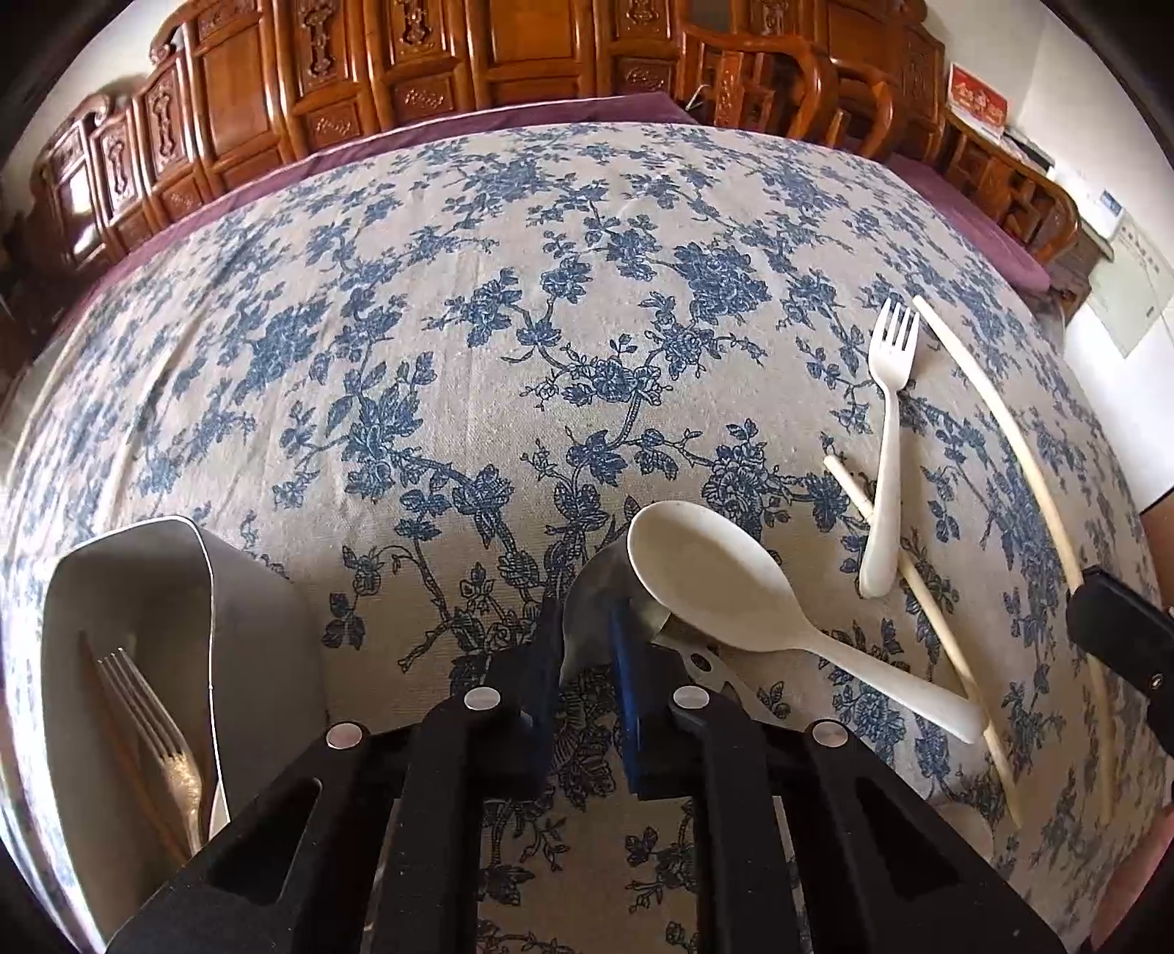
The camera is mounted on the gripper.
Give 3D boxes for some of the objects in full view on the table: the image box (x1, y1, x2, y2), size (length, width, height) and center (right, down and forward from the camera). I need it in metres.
1. white plastic spoon: [627, 500, 985, 743]; [0.155, 0.034, 0.016]; [0.077, 0.056, 0.114] m

